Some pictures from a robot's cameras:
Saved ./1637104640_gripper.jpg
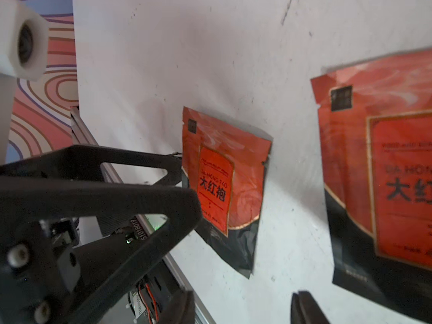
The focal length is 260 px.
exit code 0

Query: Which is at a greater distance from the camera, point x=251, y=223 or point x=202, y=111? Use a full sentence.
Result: Of point x=251, y=223 and point x=202, y=111, the one with the larger depth is point x=202, y=111.
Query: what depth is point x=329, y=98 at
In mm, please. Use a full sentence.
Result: From where the picture was taken, point x=329, y=98 is about 101 mm away.
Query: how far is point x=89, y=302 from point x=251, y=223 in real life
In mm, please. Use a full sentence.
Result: Measured point to point, point x=251, y=223 and point x=89, y=302 are 87 mm apart.
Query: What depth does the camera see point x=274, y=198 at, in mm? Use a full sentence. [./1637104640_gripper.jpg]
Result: From the lens, point x=274, y=198 is about 139 mm away.
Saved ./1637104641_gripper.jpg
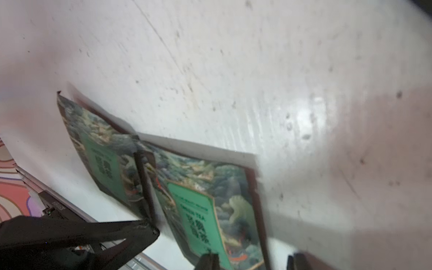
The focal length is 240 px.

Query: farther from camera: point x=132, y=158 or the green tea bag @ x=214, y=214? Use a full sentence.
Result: As for point x=132, y=158 and the green tea bag @ x=214, y=214, the farther away is point x=132, y=158.
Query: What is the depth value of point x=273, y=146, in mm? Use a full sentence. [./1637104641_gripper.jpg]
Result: The camera's distance to point x=273, y=146 comes out to 81 mm.
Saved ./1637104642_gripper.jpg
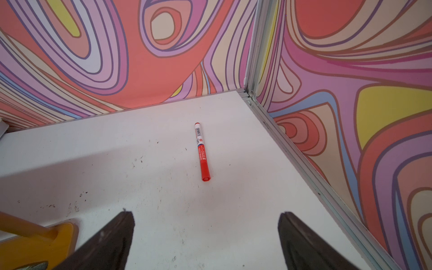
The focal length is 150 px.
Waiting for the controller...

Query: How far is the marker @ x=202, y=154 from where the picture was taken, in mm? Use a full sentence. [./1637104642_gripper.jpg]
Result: The range from the camera to the marker @ x=202, y=154 is 318 mm.
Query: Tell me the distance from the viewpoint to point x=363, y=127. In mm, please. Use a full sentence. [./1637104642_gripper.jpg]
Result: In camera coordinates, point x=363, y=127 has a depth of 240 mm.
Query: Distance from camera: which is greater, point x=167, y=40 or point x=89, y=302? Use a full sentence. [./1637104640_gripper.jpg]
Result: Seen from the camera, of point x=167, y=40 and point x=89, y=302 the further one is point x=167, y=40.
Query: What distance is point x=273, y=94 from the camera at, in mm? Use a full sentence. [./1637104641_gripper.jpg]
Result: The depth of point x=273, y=94 is 72 mm.
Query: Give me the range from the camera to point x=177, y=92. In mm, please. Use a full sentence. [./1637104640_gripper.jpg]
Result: Relative to the camera, point x=177, y=92 sits at a depth of 200 mm.
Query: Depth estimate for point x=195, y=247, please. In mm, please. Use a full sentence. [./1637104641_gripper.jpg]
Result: Seen from the camera, point x=195, y=247 lies at a depth of 152 mm.
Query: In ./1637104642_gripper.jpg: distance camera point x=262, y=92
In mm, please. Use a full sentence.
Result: The image puts point x=262, y=92 at a depth of 480 mm.
